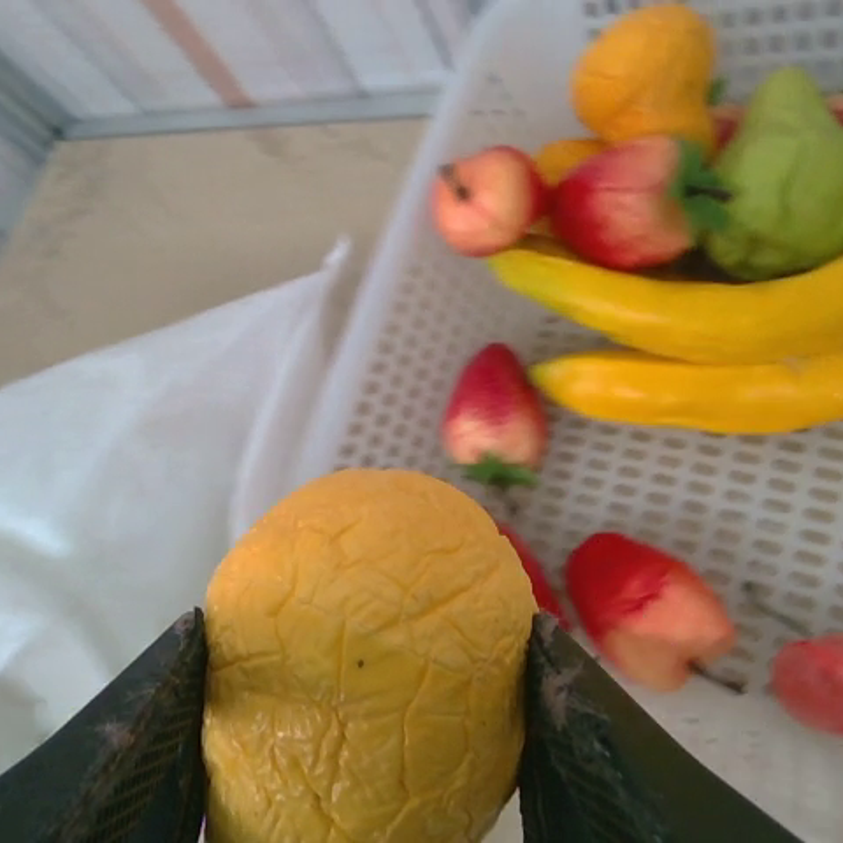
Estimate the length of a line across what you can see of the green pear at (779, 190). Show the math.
True span ≈ 6.2 cm
Edge pixels: (734, 135), (833, 256)
Apparent span = √((833 − 734)² + (256 − 135)²) = 156 px
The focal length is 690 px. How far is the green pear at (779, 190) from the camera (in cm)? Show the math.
Depth = focal length × true span ÷ apparent span = 690 × 6.2 ÷ 156 = 27.4 cm
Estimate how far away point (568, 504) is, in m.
0.34
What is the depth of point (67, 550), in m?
0.27
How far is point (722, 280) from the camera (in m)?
0.30
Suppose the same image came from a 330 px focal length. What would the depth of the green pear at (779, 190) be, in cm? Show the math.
Depth = focal length × true span ÷ apparent span = 330 × 6.2 ÷ 156 = 13.1 cm
